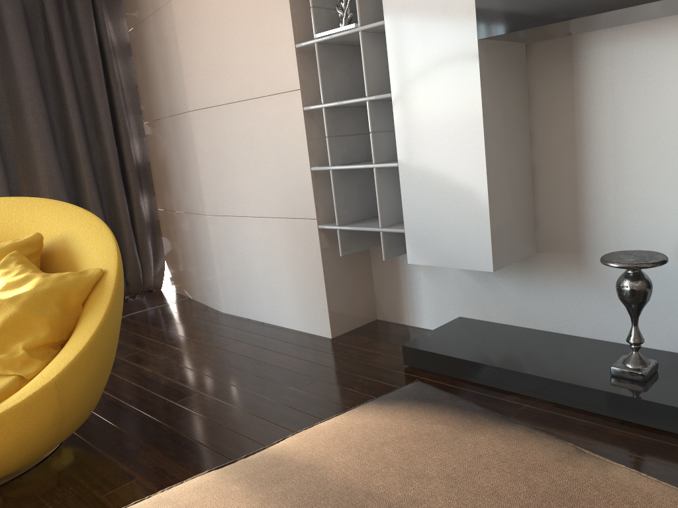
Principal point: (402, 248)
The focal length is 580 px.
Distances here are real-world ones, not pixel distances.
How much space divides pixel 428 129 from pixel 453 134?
14 cm

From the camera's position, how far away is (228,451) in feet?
7.26

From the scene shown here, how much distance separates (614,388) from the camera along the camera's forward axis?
2.18 m

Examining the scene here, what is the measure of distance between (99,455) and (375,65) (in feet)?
6.77

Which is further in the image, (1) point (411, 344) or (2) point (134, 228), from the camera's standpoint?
(2) point (134, 228)

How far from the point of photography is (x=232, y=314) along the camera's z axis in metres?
4.03

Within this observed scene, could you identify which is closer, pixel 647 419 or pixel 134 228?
pixel 647 419

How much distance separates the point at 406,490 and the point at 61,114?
4.23 meters

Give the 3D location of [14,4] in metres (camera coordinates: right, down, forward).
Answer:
(-2.57, -1.61, 3.85)

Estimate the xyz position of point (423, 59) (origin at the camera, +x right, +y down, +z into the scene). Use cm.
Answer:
(9, -82, 252)

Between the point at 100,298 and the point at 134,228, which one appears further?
the point at 134,228

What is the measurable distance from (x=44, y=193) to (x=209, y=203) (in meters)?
1.24

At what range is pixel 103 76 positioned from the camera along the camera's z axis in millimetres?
4332

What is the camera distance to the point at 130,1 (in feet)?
14.2

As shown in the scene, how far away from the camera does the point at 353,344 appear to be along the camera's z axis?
322 cm

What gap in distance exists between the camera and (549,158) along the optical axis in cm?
265

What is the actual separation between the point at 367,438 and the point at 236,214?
265 centimetres

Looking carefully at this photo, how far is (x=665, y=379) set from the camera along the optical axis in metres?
2.21

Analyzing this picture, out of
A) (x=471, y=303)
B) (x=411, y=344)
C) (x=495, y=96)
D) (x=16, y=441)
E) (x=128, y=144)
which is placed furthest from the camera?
(x=128, y=144)

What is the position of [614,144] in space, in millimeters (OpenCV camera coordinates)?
(886, -434, 2437)

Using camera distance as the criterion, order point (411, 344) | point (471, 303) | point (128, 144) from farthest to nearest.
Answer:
point (128, 144), point (471, 303), point (411, 344)

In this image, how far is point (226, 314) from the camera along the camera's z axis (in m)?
4.06

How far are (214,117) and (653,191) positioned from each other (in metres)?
2.63
